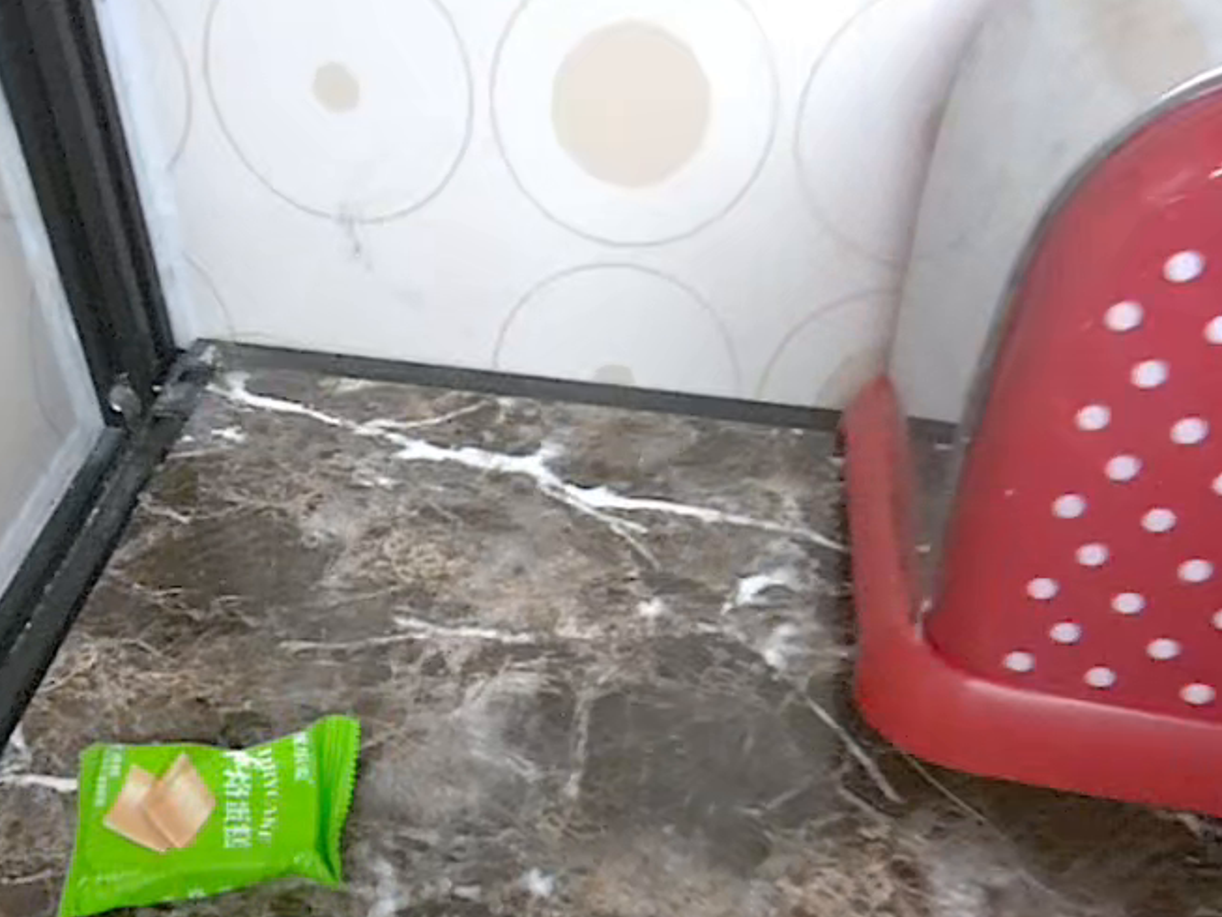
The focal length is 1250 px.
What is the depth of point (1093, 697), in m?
0.336
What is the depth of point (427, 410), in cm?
49.0
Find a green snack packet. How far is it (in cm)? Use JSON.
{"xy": [193, 816], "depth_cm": 35.2}
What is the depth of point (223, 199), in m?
0.515
